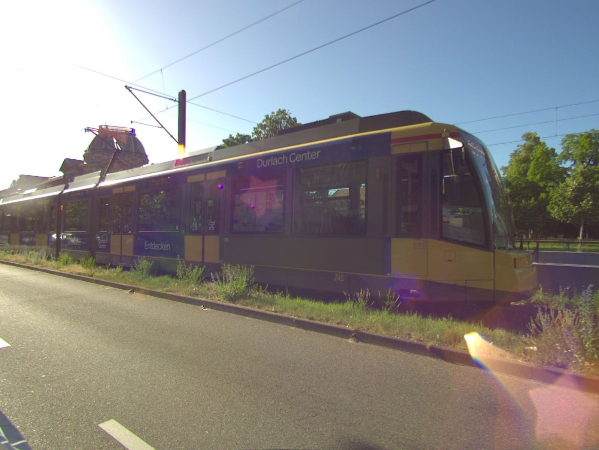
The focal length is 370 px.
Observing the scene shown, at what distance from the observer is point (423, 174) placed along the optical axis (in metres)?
5.63

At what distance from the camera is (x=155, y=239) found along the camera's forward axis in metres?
10.2

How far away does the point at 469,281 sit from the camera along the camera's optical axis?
18.5 feet

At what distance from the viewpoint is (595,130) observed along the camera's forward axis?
54.1 meters

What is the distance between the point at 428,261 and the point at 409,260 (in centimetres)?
27

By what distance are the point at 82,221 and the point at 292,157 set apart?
10.1m

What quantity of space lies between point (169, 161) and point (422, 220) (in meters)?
7.17

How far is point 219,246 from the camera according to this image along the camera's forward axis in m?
8.44

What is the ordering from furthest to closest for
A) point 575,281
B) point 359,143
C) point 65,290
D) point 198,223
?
point 65,290
point 198,223
point 575,281
point 359,143

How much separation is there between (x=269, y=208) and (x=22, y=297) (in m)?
5.78

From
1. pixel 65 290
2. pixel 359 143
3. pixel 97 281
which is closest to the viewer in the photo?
pixel 359 143

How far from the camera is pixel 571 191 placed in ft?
90.4

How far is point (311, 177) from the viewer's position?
971cm

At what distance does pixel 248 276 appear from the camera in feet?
25.9

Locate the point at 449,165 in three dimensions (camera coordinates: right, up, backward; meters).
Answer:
(2.99, 1.16, -7.61)

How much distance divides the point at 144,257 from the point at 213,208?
10.9 ft

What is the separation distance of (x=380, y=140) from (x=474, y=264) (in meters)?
2.38

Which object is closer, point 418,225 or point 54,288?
point 418,225

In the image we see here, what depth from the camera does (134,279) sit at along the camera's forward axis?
31.9 feet

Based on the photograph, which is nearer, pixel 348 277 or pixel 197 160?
pixel 348 277

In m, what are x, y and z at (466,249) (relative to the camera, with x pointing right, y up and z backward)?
(2.53, -0.36, -5.78)

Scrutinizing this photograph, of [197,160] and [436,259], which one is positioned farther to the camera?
[197,160]

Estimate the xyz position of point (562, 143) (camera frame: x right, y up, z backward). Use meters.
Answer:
(39.88, 12.10, -58.38)
